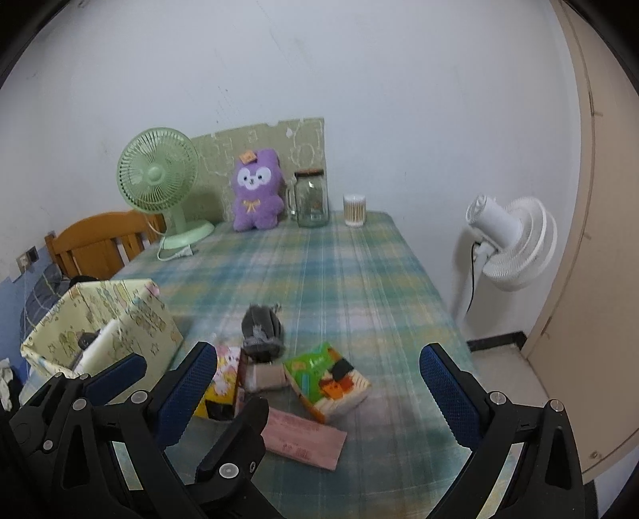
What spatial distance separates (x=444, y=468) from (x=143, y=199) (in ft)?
2.34

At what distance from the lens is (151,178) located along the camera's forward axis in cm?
44.3

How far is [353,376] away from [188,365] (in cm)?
16.4

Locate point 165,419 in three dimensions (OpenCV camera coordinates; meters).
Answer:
(-0.051, 0.048, 0.060)

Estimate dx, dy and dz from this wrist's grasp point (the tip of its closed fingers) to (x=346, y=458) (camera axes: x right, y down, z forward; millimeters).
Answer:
(23, 116, 34)

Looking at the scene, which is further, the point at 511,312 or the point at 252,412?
the point at 511,312

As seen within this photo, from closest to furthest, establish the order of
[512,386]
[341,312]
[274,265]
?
[341,312]
[274,265]
[512,386]

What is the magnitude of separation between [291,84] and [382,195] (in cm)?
41.7

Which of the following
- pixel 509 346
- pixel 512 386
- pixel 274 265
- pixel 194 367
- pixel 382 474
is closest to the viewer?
pixel 194 367

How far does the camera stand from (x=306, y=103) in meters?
0.55

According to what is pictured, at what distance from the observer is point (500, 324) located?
94.7 cm

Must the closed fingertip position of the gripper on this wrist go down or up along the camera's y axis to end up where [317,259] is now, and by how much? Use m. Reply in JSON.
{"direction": "up", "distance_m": 0.066}

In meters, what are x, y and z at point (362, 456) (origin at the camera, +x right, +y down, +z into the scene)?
(0.038, 0.151, 0.163)

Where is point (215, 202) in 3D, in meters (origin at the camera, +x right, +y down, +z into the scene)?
(-0.319, -0.226, 0.700)

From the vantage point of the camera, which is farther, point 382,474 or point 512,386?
point 512,386

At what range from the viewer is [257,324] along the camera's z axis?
24.8cm

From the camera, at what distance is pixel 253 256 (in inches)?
19.42

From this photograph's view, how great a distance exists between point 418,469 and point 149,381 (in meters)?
0.28

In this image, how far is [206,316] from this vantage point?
13.22 inches

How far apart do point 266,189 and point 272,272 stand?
0.27m

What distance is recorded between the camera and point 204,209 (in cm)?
71.0

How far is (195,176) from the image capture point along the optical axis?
51.9 centimetres

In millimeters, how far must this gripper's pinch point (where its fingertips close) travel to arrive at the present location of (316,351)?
122

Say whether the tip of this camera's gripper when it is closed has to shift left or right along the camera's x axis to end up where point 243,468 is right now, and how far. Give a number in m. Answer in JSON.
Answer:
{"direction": "left", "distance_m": 0.028}

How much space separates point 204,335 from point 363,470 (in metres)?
0.25

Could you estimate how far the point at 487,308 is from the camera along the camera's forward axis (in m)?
0.90

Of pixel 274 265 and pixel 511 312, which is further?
pixel 511 312
